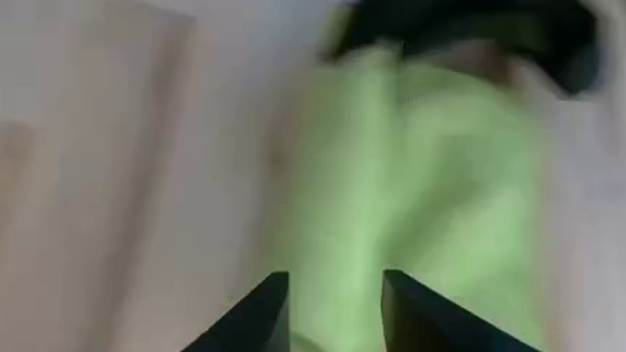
> What is the lateral distance, with direction, from the gripper tips to the lime green towel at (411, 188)?
4 centimetres right
> Please estimate how far the lime green towel lies ahead of the gripper tips along its pointing axis.
roughly 9 centimetres
